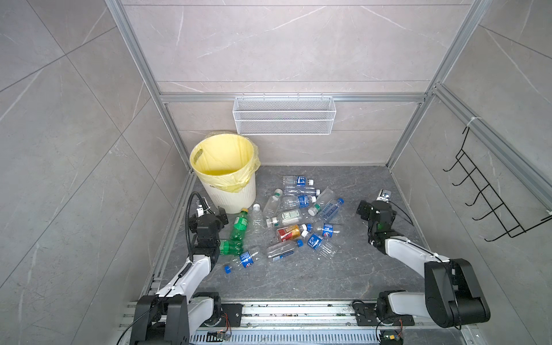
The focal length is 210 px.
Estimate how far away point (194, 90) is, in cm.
92.6
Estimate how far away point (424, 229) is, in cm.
100.9
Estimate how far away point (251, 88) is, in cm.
92.1
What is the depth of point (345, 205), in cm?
105.4
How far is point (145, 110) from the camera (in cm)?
86.5
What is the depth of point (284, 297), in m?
0.793
